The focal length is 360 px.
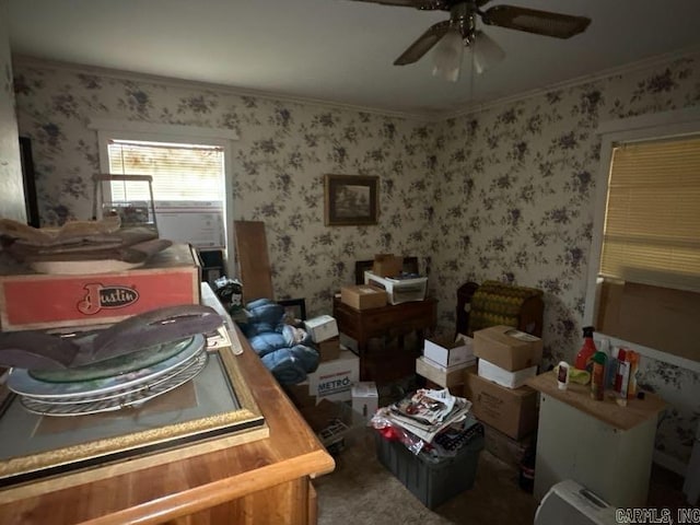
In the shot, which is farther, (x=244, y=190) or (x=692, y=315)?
(x=244, y=190)

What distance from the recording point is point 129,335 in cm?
55

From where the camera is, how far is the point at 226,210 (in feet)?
9.21

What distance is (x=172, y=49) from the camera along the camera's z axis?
2012 mm

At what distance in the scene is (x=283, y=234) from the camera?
10.0ft

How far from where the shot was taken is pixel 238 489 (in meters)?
0.44

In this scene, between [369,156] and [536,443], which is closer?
[536,443]

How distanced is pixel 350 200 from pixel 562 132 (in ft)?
5.60

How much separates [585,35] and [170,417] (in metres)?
2.36

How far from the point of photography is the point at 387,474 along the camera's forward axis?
2139 millimetres

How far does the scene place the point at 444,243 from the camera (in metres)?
3.64

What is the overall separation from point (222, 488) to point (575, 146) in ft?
9.57

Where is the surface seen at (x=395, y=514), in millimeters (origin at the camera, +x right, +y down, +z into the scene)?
(232, 1288, 1858)

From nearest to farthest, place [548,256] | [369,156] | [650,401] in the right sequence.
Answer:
[650,401] → [548,256] → [369,156]

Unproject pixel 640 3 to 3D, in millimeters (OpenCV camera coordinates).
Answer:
(1211, -1079, 1517)

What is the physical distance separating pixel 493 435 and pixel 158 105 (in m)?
3.13

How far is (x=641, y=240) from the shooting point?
2.27 m

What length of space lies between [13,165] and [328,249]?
243 centimetres

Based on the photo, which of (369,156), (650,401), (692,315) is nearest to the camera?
(650,401)

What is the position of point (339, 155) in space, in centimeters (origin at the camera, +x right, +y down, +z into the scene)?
(-9, -94, 320)

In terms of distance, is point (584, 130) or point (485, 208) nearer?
point (584, 130)

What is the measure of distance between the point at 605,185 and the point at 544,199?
1.39ft

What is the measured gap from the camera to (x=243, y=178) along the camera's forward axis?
9.34 ft
